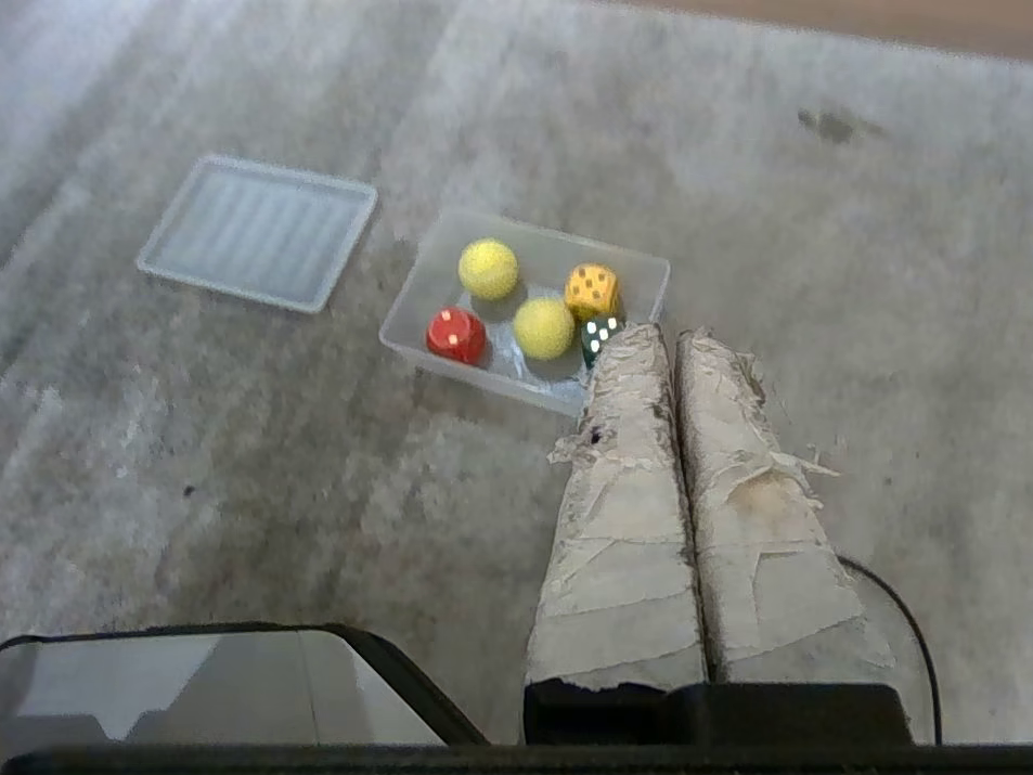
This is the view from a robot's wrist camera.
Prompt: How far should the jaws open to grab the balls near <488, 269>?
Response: 6.8 cm

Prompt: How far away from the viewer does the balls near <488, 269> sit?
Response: 77.0 cm

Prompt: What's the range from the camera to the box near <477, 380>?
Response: 76.7 cm

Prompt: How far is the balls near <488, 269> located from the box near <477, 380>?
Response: 12.4 cm

